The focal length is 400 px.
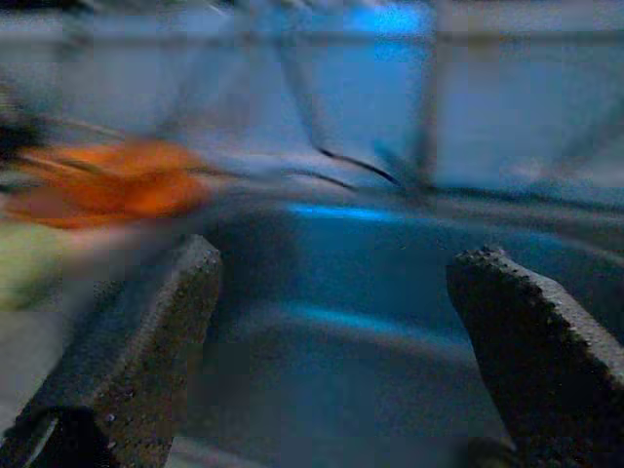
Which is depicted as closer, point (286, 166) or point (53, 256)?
point (53, 256)

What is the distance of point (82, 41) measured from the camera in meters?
0.583

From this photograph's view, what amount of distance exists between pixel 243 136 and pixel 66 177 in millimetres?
244

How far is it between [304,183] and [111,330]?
49.8cm

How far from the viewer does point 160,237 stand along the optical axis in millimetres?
390

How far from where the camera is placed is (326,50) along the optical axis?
0.487m

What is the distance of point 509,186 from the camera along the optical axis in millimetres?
493

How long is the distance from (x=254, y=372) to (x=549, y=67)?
47.5 centimetres

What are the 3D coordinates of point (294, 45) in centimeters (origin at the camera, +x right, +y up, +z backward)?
(-1.9, 23.5, -49.4)

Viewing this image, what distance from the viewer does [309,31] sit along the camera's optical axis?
479 mm

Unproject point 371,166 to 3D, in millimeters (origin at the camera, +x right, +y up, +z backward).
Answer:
(82, 86, -525)

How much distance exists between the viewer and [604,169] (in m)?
0.459

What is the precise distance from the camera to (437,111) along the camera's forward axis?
0.481 metres

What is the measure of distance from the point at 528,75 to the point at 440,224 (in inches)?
7.79

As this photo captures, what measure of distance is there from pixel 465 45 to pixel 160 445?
1.614 feet

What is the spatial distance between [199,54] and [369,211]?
1.048 feet

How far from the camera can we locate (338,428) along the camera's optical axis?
0.383 metres

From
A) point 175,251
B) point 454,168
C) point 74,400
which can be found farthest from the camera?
point 454,168

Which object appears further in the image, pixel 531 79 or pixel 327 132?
pixel 327 132

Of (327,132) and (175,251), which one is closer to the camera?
(175,251)

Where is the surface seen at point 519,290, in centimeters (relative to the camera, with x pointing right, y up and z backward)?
(4.0, -1.1, -7.5)

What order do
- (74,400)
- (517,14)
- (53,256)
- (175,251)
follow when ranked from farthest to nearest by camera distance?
(517,14) > (53,256) > (175,251) > (74,400)

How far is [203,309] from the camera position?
0.089 m
